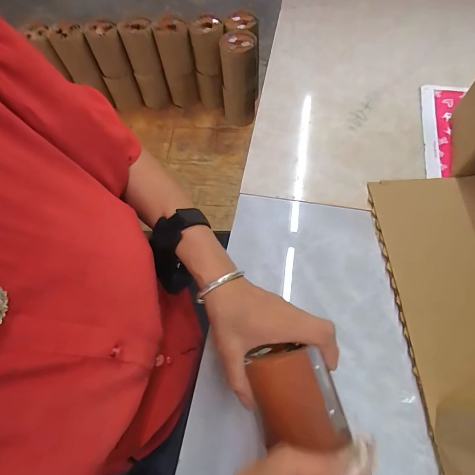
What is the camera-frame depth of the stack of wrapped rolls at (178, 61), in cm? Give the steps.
Opposite edges: (166, 16), (188, 107)
True span parallel to the image plane: about 25.7 cm
Span in pixels = sqrt((188 - 166)^2 + (107 - 16)^2) = 94 px
Focal length: about 300 px
Distance = focal length * true span / span in pixels = 300 * 25.7 / 94 = 82.0 cm
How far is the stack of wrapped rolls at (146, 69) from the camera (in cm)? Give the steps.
Opposite edges: (131, 18), (161, 108)
True span parallel to the image plane: about 26.2 cm
Span in pixels = sqrt((161 - 131)^2 + (108 - 18)^2) = 95 px
Distance = focal length * true span / span in pixels = 300 * 26.2 / 95 = 82.7 cm
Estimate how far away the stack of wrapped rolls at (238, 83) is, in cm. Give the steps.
Opposite edges: (238, 29), (245, 126)
True span parallel to the image plane: about 25.5 cm
Span in pixels = sqrt((245 - 238)^2 + (126 - 29)^2) = 97 px
Distance = focal length * true span / span in pixels = 300 * 25.5 / 97 = 78.9 cm
